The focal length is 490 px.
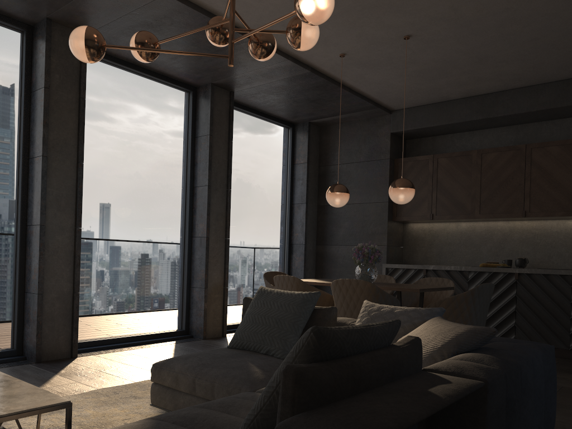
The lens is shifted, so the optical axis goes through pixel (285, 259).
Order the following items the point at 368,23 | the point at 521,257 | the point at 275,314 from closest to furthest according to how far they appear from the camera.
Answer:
1. the point at 275,314
2. the point at 368,23
3. the point at 521,257

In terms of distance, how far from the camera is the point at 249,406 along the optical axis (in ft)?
6.45

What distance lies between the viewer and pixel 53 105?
172 inches

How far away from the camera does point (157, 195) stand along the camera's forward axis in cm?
558

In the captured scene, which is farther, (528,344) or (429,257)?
(429,257)

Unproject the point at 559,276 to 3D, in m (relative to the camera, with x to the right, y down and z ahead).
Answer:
(2.96, 0.18, 5.34)

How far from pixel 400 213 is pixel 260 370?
183 inches

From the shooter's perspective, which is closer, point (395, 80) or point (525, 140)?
point (395, 80)

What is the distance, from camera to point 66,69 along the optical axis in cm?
446

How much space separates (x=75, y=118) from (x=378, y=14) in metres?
2.85

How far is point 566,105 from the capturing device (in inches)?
214

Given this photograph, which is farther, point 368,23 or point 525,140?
point 525,140

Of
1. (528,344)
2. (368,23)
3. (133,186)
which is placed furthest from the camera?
(133,186)

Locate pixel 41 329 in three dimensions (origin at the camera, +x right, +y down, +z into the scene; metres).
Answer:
(-2.14, 0.61, 4.31)

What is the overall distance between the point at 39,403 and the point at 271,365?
1175 mm

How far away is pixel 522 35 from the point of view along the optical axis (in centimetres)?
444

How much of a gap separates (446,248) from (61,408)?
5641 millimetres

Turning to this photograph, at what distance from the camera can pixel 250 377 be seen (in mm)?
2575

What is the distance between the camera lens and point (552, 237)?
5.93 metres

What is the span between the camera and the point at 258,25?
442cm

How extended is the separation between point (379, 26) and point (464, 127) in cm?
255

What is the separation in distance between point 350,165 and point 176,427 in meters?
5.94

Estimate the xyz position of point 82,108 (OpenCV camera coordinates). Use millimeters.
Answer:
(-1877, -1397, 4560)
